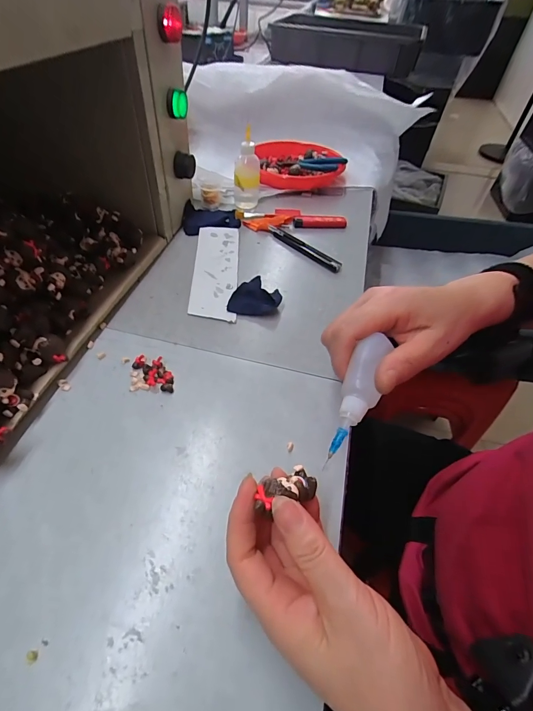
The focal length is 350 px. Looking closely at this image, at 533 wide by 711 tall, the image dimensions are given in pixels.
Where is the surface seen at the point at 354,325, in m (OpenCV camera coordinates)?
(0.060, -0.020, 0.245)

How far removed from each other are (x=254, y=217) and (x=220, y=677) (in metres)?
0.529

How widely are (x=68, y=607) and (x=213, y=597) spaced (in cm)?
8.9

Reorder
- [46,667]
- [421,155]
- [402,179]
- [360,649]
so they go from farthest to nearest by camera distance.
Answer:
[421,155], [402,179], [46,667], [360,649]

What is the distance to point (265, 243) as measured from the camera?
50.5 centimetres

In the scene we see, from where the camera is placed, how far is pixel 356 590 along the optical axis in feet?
0.559

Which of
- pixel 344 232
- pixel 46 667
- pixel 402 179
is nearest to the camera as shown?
pixel 46 667

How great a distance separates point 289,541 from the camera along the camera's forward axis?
18.4 cm

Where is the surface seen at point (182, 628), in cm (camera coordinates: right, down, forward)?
(-5.1, 16.7, 20.3)

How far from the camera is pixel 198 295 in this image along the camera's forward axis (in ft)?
1.346

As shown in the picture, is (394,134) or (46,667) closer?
(46,667)

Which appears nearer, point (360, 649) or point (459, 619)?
point (360, 649)

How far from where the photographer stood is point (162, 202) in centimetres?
45.4

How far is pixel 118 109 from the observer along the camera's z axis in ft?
1.454

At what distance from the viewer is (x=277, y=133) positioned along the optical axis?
826mm

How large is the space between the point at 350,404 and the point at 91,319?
0.274 m

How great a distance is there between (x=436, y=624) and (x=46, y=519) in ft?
1.115

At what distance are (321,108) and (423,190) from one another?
48.28 inches

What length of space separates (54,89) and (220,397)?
0.480 m

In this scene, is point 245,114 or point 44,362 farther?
point 245,114

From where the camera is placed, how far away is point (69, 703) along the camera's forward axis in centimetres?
17.7

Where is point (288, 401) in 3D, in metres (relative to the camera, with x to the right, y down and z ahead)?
(0.019, 0.043, 0.321)

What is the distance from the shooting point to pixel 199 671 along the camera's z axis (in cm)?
19.0
